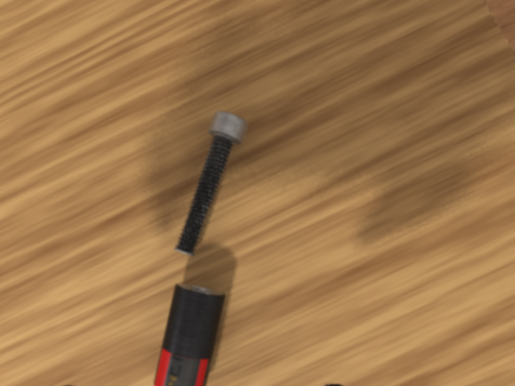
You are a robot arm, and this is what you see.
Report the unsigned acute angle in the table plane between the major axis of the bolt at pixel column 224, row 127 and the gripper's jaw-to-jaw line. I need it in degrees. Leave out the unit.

70

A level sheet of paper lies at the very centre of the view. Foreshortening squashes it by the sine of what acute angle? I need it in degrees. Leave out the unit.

83

